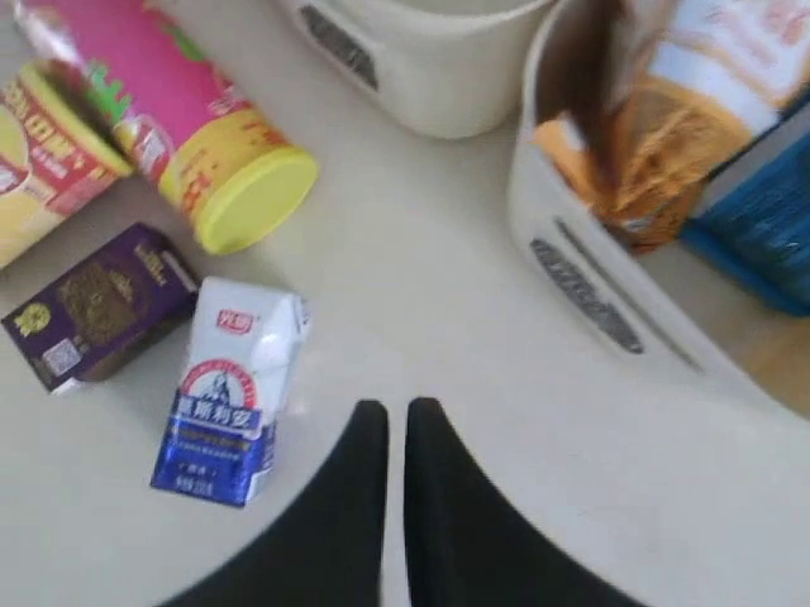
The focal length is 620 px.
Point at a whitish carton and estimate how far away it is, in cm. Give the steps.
Position in the image: (229, 386)
Endpoints: (204, 500), (260, 287)
Apparent span = sqrt((260 - 204)^2 + (500 - 287)^2) = 220 px
Real span: about 9.7 cm
Depth = focal length * real span / apparent span = 620 * 9.7 / 220 = 27.3 cm
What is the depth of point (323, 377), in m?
0.331
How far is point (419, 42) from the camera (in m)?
0.232
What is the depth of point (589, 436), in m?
0.318
